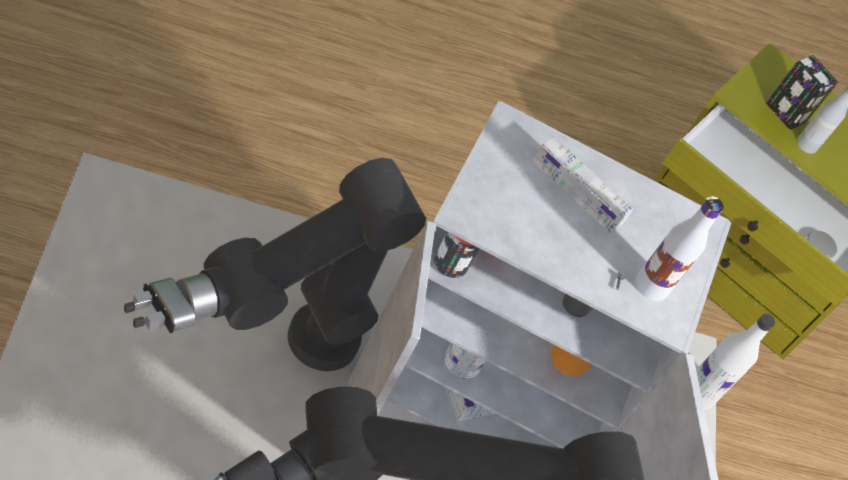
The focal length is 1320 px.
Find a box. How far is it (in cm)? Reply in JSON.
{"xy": [582, 184], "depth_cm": 221.7}
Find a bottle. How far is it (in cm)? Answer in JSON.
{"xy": [731, 360], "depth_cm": 262.3}
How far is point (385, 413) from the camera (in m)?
2.548
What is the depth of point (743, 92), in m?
3.499
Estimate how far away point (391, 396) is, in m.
2.562
